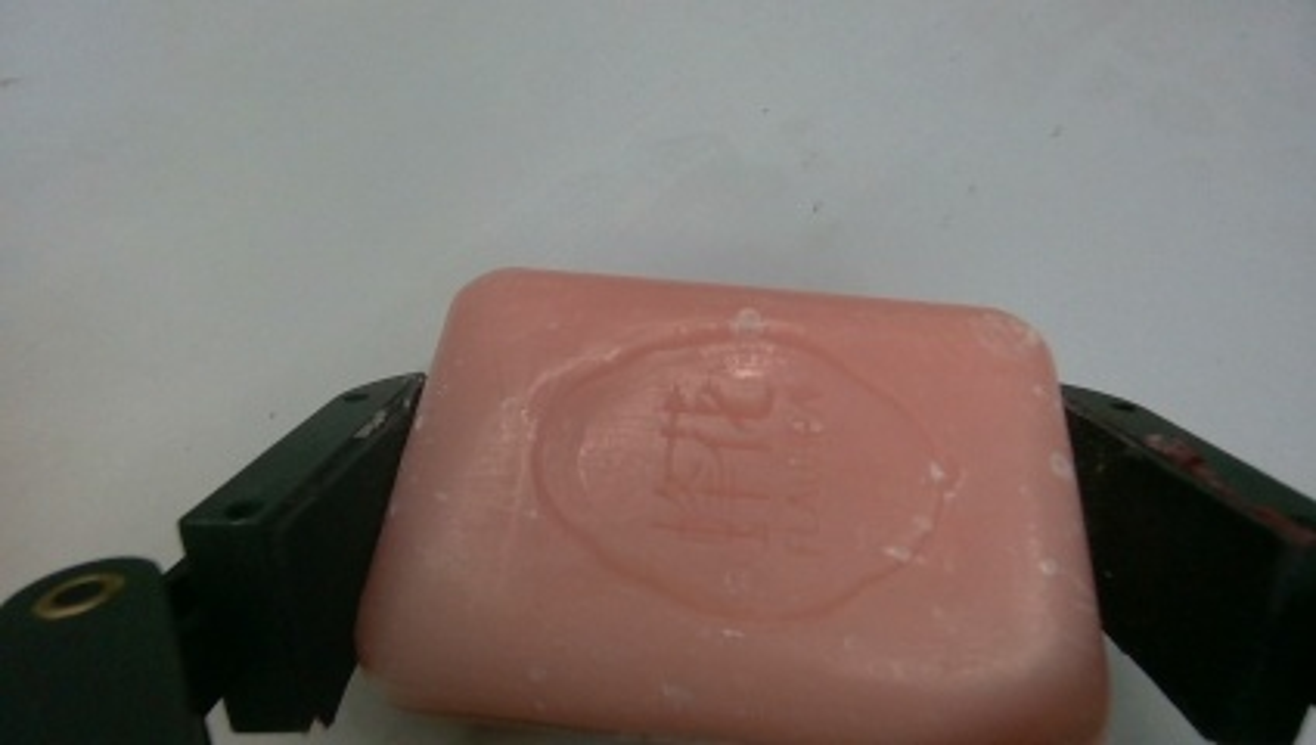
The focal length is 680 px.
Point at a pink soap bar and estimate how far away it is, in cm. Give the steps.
Position in the image: (734, 535)
Endpoints: (399, 485), (1085, 544)
Size in the image = √((1085 - 399)² + (544 - 485)²) = 689 px
Physical size ≈ 7.1 cm
Distance from the camera = focal length × physical size / size in the image = 680 × 7.1 / 689 = 7.0 cm
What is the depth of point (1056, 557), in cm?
6.5
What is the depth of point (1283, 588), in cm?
5.9
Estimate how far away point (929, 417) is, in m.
0.071
